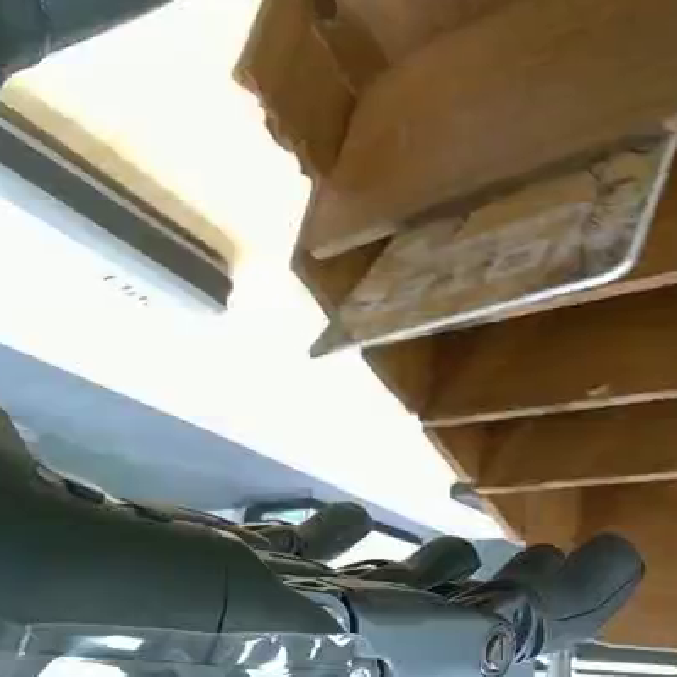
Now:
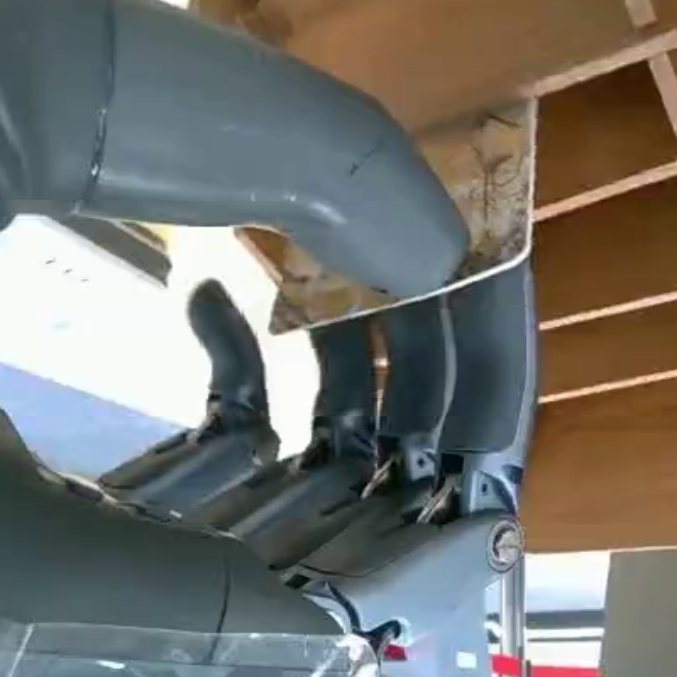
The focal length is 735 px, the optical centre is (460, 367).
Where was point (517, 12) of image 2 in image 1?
[644, 29]
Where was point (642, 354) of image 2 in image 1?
out of view
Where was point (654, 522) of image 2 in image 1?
out of view
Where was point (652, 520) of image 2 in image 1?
out of view
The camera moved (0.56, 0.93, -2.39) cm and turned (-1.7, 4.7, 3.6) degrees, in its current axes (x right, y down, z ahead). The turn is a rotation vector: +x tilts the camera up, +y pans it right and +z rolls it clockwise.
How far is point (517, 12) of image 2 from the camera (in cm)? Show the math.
In image 1: (644, 29)
Lens distortion: small
With the camera's turn undone = (644, 29) rotated by (1.7, -4.7, -3.6) degrees = (561, -1)
Disparity in x = 561 - 517 = 44 px
Pixels from centre = 561 - 460 = 101 px
Depth = (focal length * move right - pixels from centre * move ahead) / disparity = (735 * 0.56 - 101 * (-2.39)) / 44 = (411.6 - (-241.39)) / 44 = 652.99 / 44 = 14.8 cm
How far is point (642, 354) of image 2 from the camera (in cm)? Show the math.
In image 1: out of view, so can't triangulate
Depth by eye ~ 17.9 cm
